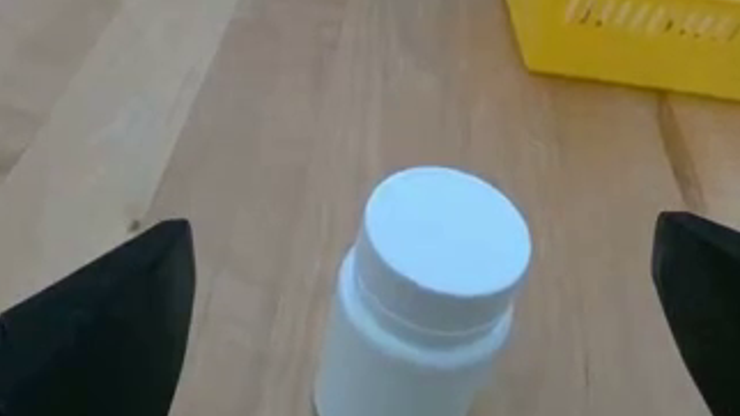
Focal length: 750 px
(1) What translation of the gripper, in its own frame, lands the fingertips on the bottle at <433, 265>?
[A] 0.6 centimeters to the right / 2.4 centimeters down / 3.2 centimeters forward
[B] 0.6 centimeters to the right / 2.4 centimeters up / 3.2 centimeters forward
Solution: A
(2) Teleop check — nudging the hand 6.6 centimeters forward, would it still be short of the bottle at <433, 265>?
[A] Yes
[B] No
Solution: B
